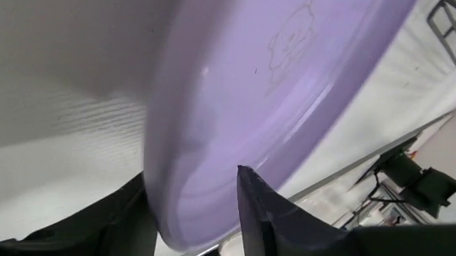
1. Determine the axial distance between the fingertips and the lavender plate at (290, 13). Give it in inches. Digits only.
2.3
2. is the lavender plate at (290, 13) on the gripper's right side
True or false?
true
